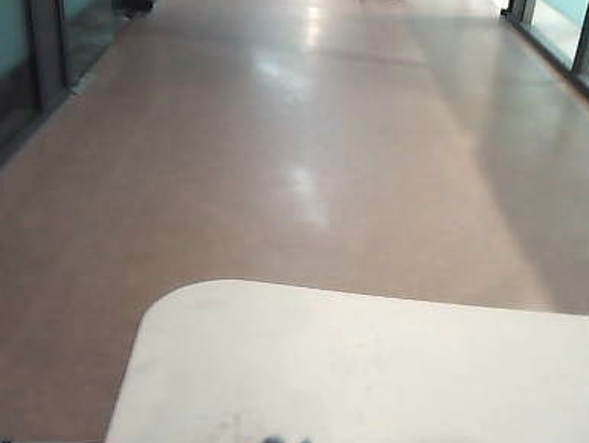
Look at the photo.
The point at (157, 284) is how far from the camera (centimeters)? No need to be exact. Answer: Estimated at 166 cm.
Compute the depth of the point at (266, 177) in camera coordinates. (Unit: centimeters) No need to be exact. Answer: It's 216 cm away.
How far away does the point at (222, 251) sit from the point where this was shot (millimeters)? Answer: 1793 mm or so.
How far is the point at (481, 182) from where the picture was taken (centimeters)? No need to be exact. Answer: Looks like 222 cm.
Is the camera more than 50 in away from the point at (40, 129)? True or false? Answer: true
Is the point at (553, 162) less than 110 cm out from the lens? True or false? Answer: false
